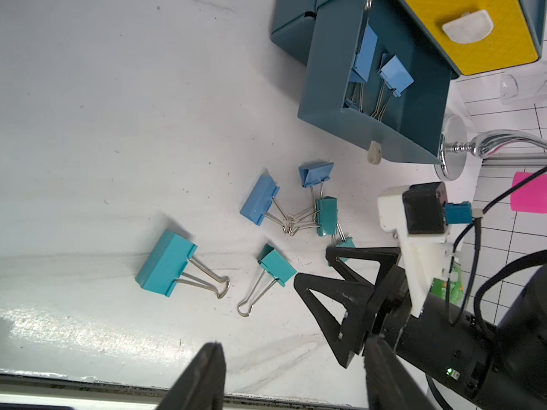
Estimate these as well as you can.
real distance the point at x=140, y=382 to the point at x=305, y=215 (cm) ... 25
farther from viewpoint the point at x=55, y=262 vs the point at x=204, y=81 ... point at x=204, y=81
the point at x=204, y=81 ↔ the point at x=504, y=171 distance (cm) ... 97
